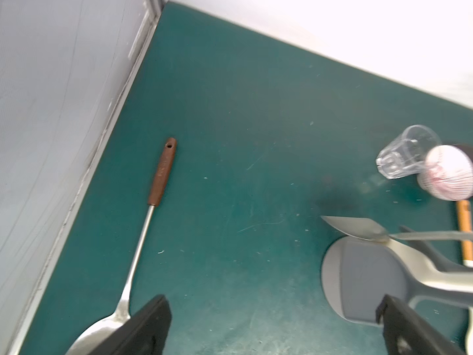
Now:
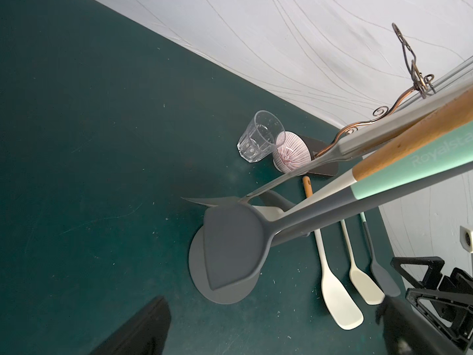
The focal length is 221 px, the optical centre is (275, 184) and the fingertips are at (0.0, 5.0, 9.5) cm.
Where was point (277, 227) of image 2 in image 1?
[426, 293]
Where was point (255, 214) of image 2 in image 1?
[399, 264]
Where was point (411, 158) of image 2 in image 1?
out of view
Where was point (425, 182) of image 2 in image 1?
out of view
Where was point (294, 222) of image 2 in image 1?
[452, 301]
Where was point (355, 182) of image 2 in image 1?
out of view
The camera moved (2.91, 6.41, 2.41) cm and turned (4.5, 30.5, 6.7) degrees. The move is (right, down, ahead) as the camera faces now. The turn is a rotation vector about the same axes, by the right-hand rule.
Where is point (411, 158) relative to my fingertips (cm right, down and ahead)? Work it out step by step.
Same point in image 1: out of view, so can't triangulate
Depth ≈ 13.8 cm
Right of the camera = (x - centre x) × depth / focal length = (411 - 275) × 13.8 / 221 = 8.5 cm
Down from the camera = (y - centre y) × depth / focal length = (158 - 184) × 13.8 / 221 = -1.6 cm
Offset = (right, down, depth) - fingertips = (8.5, -1.6, 13.8) - (0.0, 5.0, 9.5) = (8.5, -6.6, 4.3) cm
Between the fingers? no
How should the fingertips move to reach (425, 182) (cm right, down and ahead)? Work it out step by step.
Same point in image 1: out of view, so can't triangulate
Depth ≈ 14.2 cm
Right of the camera = (x - centre x) × depth / focal length = (425 - 275) × 14.2 / 221 = 9.6 cm
Down from the camera = (y - centre y) × depth / focal length = (182 - 184) × 14.2 / 221 = -0.1 cm
Offset = (right, down, depth) - fingertips = (9.6, -0.1, 14.2) - (0.0, 5.0, 9.5) = (9.6, -5.1, 4.7) cm
Between the fingers? no
